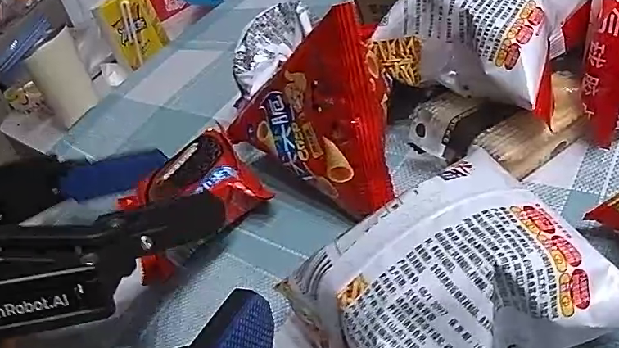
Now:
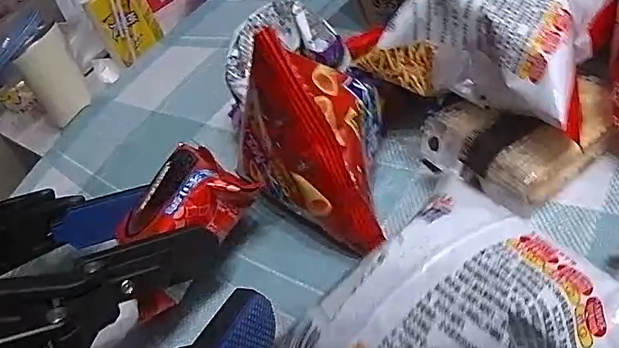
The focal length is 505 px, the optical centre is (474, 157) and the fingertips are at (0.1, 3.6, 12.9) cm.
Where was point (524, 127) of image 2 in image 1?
[502, 114]
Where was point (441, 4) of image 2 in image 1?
[429, 1]
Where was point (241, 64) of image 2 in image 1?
[247, 57]
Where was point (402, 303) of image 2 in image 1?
[404, 245]
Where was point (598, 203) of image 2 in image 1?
[569, 182]
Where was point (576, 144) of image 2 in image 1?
[547, 127]
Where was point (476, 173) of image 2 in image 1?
[457, 153]
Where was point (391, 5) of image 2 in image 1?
[386, 8]
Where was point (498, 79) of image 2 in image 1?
[477, 69]
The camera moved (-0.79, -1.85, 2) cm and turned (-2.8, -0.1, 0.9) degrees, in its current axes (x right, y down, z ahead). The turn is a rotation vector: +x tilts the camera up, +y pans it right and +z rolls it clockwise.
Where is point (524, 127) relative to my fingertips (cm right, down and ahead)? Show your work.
In image 1: (502, 114)
Lens distortion: small
Without the rotation = (502, 114) rotated by (2.8, 0.1, -0.9) degrees = (502, 89)
Parallax in y = 89 - 127 = -38 px
Pixels from centre = 89 - 157 = -68 px
Depth = (focal length × move down - pixels from centre × move ahead) / parallax = (505 × (-1.85) - (-68) × 2) / (-38) = (-934.25 - (-136)) / (-38) = -798.25 / (-38) = 21.0 cm
Right of the camera = (x - centre x) × depth / focal length = (524 - 474) × 21.0 / 505 = 2.1 cm
Down from the camera = (y - centre y) × depth / focal length = (127 - 157) × 21.0 / 505 = -1.2 cm
From the fingertips = (right, down, depth) - fingertips = (2.1, -1.2, 21.0) - (0.1, 3.6, 12.9) = (2.0, -4.8, 8.1) cm
Between the fingers? no
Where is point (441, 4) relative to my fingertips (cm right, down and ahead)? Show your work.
In image 1: (429, 1)
Lens distortion: small
Without the rotation = (429, 1) rotated by (2.8, 0.1, -0.9) degrees = (426, -26)
Parallax in y = -26 - 4 = -30 px
Pixels from centre = -26 - 157 = -183 px
Depth = (focal length × move down - pixels from centre × move ahead) / parallax = (505 × (-1.85) - (-183) × 2) / (-30) = (-934.25 - (-366)) / (-30) = -568.25 / (-30) = 18.9 cm
Right of the camera ≈ -1.3 cm
Down from the camera ≈ -5.9 cm
From the fingertips = (right, down, depth) - fingertips = (-1.3, -5.9, 18.9) - (0.1, 3.6, 12.9) = (-1.4, -9.5, 6.0) cm
Between the fingers? no
